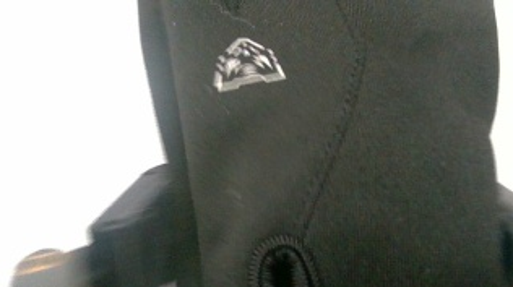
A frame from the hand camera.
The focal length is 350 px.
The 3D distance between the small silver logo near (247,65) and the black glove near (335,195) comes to four centimetres.
